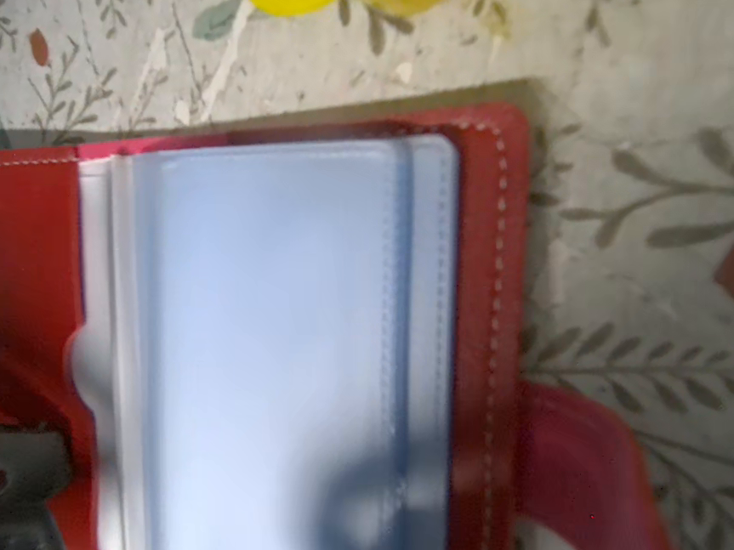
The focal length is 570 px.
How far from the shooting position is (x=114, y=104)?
0.429 feet

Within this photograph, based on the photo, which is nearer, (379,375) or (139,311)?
(379,375)

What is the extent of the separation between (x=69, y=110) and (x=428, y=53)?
0.302 ft

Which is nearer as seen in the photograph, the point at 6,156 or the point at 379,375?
the point at 379,375

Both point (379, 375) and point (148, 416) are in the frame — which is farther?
point (148, 416)

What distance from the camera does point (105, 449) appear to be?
12.8 centimetres

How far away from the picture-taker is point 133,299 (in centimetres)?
11.8

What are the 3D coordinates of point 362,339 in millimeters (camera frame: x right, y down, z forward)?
(-1, 10, 97)

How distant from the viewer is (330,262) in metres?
0.098

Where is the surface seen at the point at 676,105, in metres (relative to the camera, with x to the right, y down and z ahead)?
(0.044, -0.023, 0.090)

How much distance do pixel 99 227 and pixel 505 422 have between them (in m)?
0.093

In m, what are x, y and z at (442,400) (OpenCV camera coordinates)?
(0.011, 0.019, 0.095)

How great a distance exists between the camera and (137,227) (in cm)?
11.5

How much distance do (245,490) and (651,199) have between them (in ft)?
0.275

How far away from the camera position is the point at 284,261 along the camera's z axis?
0.101m

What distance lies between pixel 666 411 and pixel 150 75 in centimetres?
11.8

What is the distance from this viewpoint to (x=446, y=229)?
9.2 centimetres

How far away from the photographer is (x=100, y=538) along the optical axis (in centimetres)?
13.3

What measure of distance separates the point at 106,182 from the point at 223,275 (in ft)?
0.127

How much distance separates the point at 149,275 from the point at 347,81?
0.054 m

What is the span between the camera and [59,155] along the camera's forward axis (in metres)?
0.128
